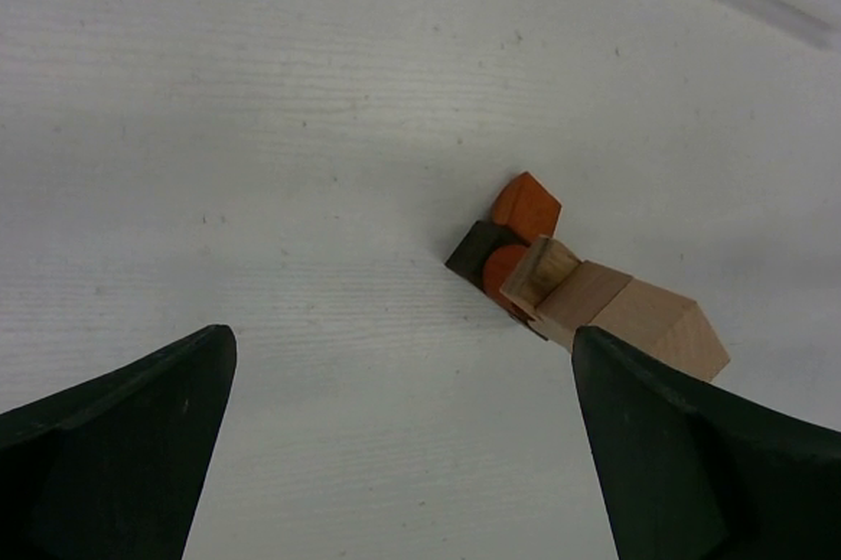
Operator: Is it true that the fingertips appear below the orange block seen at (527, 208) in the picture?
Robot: Yes.
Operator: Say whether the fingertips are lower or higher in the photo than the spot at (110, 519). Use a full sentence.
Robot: The fingertips are higher in the photo.
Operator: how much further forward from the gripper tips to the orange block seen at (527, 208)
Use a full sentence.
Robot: Depth-wise, along the approach, the orange block seen at (527, 208) lies in front of the fingers by 12.8cm.
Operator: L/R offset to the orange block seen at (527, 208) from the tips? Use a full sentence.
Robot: The left/right displacement of the orange block seen at (527, 208) relative to the tool tip is 5.8cm right.
